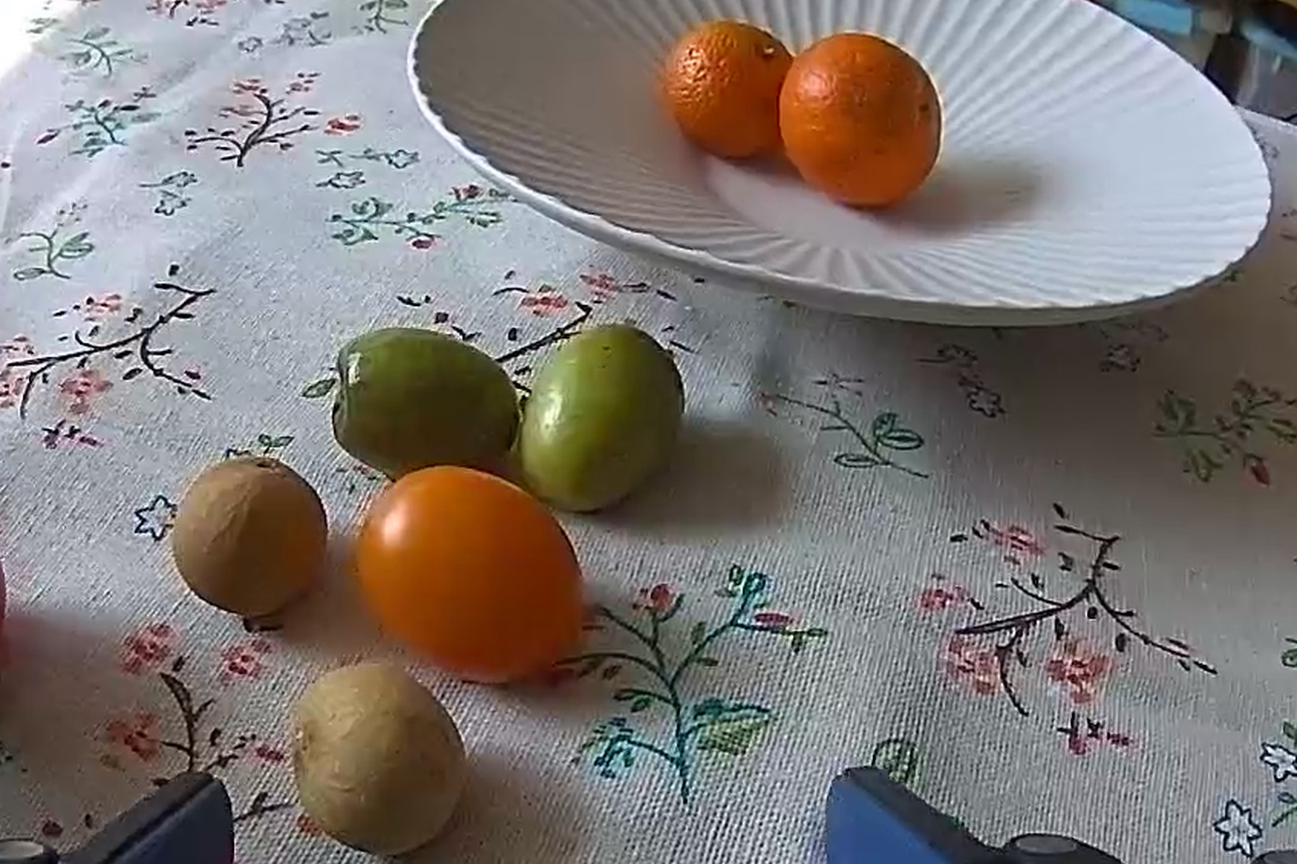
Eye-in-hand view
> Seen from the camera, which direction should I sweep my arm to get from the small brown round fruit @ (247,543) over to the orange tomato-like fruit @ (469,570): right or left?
right
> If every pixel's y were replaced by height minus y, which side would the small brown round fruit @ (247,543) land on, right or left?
left
